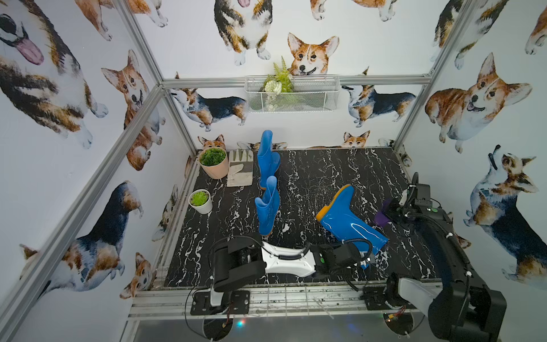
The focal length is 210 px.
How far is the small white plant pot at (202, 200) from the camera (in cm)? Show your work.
Actual span ≈ 9.1 cm
Endpoints: (194, 208), (209, 192)
Span in the image = √((209 - 194)² + (208 - 192)²) = 22 px
Depth = focal length · actual span / span in the image = 210 · 9.1 / 22 = 86.9 cm
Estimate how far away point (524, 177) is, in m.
0.609
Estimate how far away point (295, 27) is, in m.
0.809
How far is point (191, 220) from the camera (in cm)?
96.8
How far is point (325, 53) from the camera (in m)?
0.881
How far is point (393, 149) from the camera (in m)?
1.261
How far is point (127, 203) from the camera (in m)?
0.732
